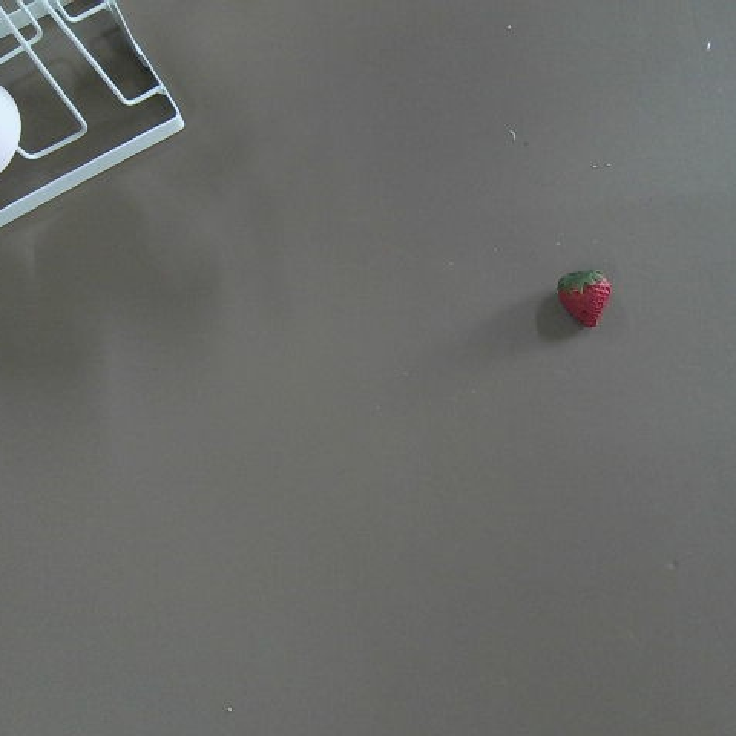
the strawberry range from camera ... 44.4 cm
the strawberry grasp width ... 3.1 cm
